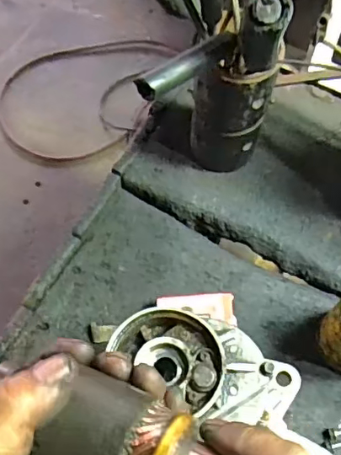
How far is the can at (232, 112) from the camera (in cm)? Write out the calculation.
Endpoints: (218, 65), (218, 172)
Real size: about 11.6 cm
Apparent size = 172 - 65 = 107 px
Focal length: about 530 px
Distance = focal length * real size / apparent size = 530 * 11.6 / 107 = 57.5 cm
